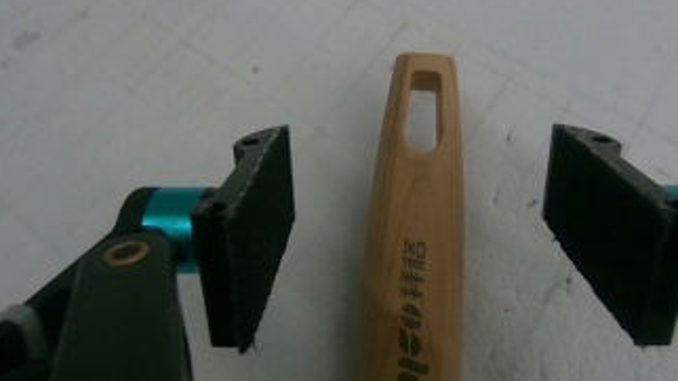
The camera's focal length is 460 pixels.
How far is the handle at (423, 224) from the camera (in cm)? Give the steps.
Actual size ≈ 2.2 cm
Opposite edges: (369, 222), (464, 226)
Size in the image = √((464 - 369)² + (226 - 222)²) = 95 px
Distance = focal length · actual size / size in the image = 460 · 2.2 / 95 = 10.7 cm
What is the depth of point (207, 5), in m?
0.161
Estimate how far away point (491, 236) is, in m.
0.125
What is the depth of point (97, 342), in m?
0.049
